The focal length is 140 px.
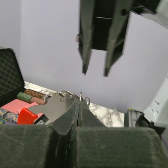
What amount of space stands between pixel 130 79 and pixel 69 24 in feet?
1.440

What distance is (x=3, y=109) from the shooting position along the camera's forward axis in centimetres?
52.2

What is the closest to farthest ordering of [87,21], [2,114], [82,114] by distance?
[82,114], [87,21], [2,114]

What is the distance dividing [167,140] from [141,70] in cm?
34.7

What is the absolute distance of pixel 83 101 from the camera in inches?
5.41

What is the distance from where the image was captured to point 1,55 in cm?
61.4

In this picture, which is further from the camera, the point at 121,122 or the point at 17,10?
the point at 17,10

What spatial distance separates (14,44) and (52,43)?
22.5 centimetres

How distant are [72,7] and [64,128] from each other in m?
0.754

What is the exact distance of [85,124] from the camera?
8.1 cm

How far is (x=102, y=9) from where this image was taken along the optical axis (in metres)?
0.191

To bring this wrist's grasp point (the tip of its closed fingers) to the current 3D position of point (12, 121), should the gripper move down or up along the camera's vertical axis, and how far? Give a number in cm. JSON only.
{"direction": "down", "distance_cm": 11.0}

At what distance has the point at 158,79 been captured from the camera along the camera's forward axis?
69.7 centimetres

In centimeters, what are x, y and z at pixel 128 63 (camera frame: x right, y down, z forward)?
(23.1, -10.5, 71.2)

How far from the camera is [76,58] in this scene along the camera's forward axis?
2.565ft

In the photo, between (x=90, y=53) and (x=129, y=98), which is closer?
(x=90, y=53)

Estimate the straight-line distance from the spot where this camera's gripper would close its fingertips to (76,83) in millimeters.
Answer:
684

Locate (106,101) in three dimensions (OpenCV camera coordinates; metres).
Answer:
(0.133, 0.106, 0.816)

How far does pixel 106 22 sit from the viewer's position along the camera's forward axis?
0.655 ft

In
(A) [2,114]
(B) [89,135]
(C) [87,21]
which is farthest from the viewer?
(A) [2,114]

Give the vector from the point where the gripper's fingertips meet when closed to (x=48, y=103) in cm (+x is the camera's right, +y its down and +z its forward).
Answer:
(-3.7, 0.2, 0.9)

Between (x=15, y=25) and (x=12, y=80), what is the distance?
33.4 centimetres

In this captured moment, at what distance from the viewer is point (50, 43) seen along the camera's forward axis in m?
0.797

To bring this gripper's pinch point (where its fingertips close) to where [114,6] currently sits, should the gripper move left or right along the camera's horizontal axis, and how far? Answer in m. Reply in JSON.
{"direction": "right", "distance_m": 0.046}

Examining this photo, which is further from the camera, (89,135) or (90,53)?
(90,53)

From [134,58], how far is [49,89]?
51.6 centimetres

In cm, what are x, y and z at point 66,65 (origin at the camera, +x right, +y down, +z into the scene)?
(-10.2, -10.8, 81.1)
